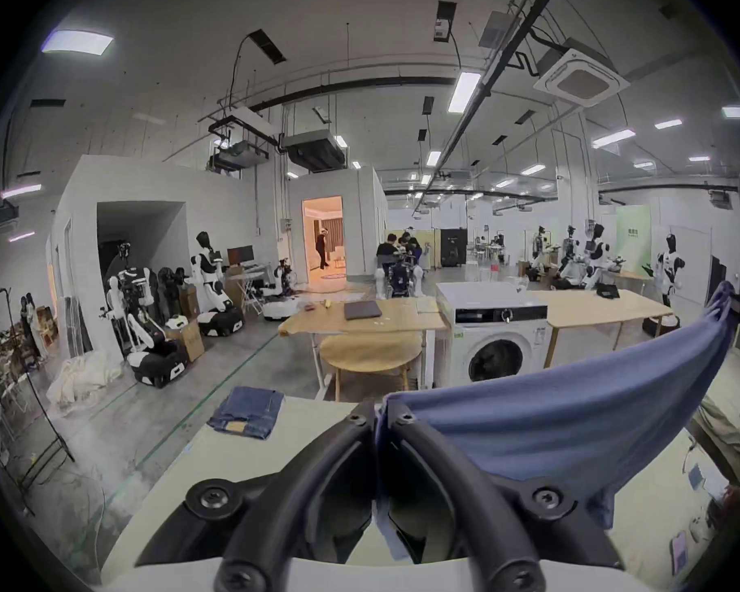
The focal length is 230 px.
Q: what depth is the point at 343,293 at
Answer in cm. Roughly is fine.
A: 476 cm
Q: Would you say the point at 351,272 sits under 1000 cm away from the camera? True or false?
A: true
Q: I'm wondering how far the point at 187,183 is from the point at 439,155. Answer in cm. Roughly is fine.
A: 632 cm
Q: How far into the scene is the point at 480,355, counting from the camera (cm)? Roughly is fine.
A: 119 cm
Q: What's the straight distance from the point at 351,272 over to the point at 575,258 (cm)? Roughly is fine.
A: 552 cm
Q: Which of these two is further from the camera: the point at 575,258, the point at 439,155?
A: the point at 439,155
